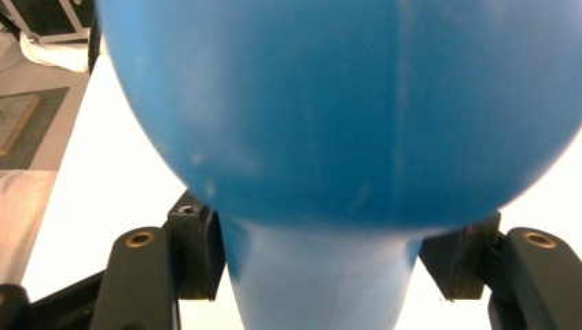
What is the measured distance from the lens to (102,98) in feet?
0.950

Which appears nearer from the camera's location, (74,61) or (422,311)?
(422,311)

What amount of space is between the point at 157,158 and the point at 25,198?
0.263 meters

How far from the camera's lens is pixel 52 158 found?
45.24 inches

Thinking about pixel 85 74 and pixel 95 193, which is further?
pixel 85 74

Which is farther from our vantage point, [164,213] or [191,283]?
[164,213]

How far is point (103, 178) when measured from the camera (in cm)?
21.7

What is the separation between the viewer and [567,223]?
17.9cm

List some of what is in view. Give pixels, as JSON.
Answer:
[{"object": "bottle", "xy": [328, 103]}]

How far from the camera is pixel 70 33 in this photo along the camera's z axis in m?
1.620

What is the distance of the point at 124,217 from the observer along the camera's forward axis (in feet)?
0.629

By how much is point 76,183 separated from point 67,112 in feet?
4.763

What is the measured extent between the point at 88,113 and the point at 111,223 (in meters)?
0.140

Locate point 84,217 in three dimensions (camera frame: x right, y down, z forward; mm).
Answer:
(-134, 35, 193)

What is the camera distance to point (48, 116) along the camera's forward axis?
1334 millimetres

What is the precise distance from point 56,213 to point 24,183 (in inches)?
10.43

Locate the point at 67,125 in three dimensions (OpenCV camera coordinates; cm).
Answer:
(-96.7, -16.8, 128.7)

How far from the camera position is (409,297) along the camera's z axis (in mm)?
152
